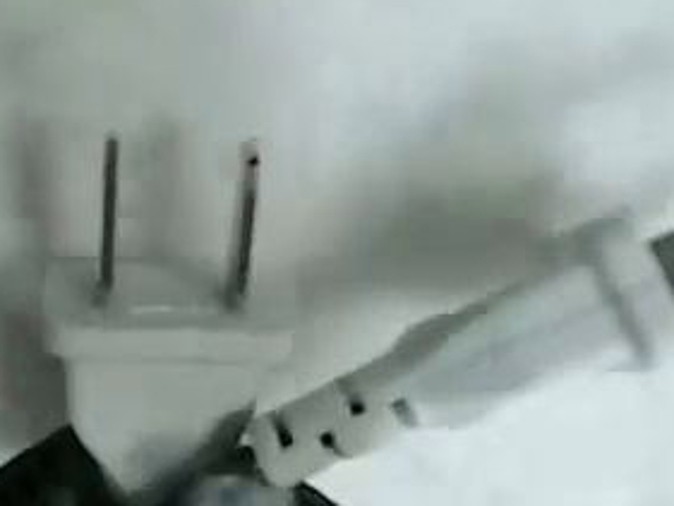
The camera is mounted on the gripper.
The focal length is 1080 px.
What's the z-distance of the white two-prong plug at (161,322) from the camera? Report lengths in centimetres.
10
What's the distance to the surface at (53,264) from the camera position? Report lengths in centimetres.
11
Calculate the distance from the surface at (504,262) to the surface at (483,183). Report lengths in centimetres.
1
